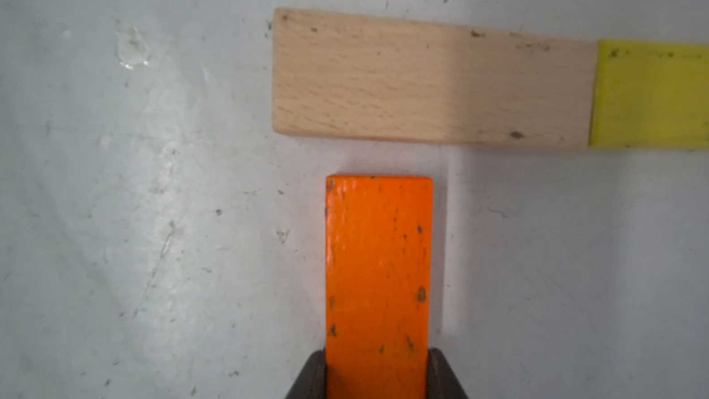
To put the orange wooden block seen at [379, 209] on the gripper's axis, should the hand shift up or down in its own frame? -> up
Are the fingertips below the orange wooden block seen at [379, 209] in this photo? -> Yes.
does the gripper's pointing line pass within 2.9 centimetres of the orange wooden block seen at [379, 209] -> No.
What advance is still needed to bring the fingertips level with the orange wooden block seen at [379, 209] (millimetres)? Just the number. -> 5
